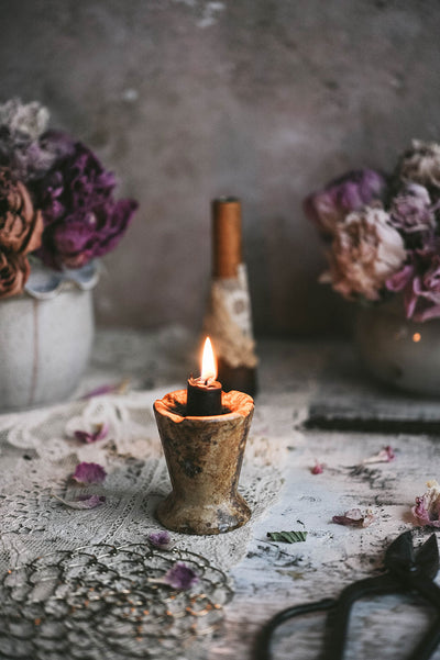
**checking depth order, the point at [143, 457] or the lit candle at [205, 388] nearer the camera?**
lit candle at [205, 388]

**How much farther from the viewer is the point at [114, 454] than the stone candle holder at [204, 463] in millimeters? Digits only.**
116

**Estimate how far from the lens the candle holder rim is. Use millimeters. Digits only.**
639

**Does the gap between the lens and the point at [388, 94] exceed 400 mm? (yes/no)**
yes

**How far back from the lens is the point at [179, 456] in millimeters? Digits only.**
618

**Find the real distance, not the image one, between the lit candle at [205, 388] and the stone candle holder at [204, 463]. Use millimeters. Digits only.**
45

